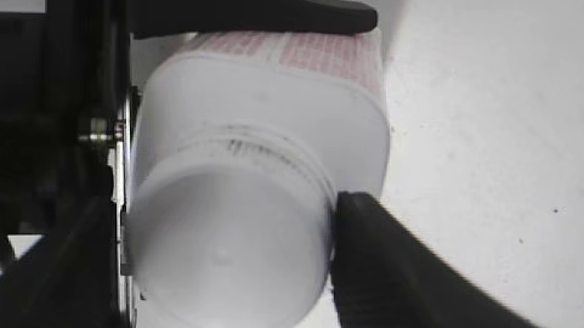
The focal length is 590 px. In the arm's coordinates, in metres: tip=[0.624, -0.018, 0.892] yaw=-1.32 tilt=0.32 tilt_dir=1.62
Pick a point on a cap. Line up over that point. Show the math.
Cap: at (228, 253)
Where the gripper would land: (222, 239)
Gap right in the picture ≈ 0.004 m
Gap up in the picture ≈ 0.003 m
Picture right, in the arm's axes = (cos(yaw), sin(yaw)) = (cos(-1.32), sin(-1.32)) = (0.248, -0.969)
Picture up, in the arm's axes = (-sin(yaw), cos(yaw)) = (0.969, 0.248)
Move = gap right × picture right + gap up × picture up = 0.004 × (0.248, -0.969) + 0.003 × (0.969, 0.248) = (0.004, -0.003) m
Goal = tip + move = (0.624, -0.018) + (0.004, -0.003) = (0.628, -0.021) m
Length of the move = √(0.004² + (-0.003)²) = 0.005 m
Lined up to begin with (within 0.02 m)? 0.005 < 0.02, so yes
